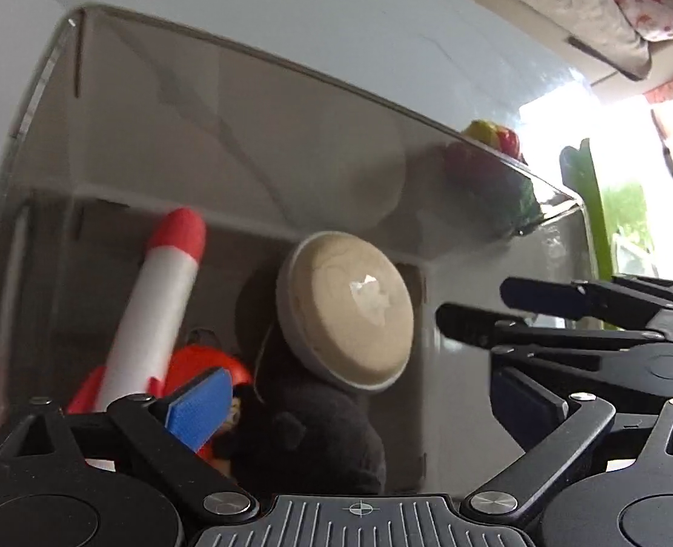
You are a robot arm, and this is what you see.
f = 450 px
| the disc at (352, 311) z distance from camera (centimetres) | 25 |
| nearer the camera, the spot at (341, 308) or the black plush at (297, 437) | black plush at (297, 437) |
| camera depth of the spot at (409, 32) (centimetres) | 43 |
